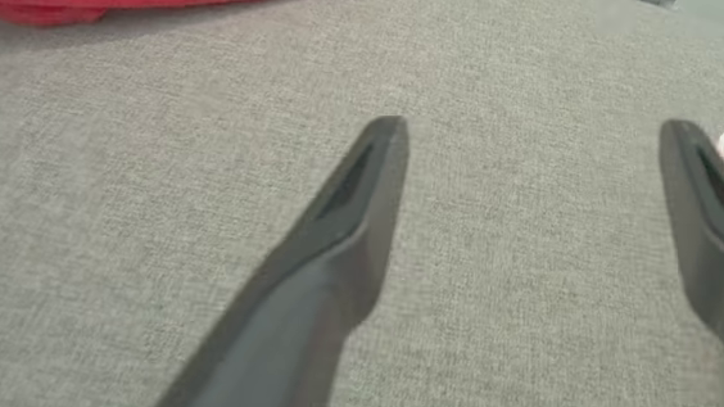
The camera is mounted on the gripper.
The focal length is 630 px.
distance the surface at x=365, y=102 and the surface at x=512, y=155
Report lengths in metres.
About 0.067 m apart.
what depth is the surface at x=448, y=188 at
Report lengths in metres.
Somewhere near 0.247 m.
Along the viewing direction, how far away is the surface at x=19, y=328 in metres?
Estimated at 0.204 m.
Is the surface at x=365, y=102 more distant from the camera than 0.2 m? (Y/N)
Y
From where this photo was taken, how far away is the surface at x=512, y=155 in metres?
Roughly 0.262 m.
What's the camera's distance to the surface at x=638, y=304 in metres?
I'd estimate 0.220 m.
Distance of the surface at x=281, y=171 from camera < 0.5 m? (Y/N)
Y
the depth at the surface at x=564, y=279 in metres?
It's about 0.224 m away.
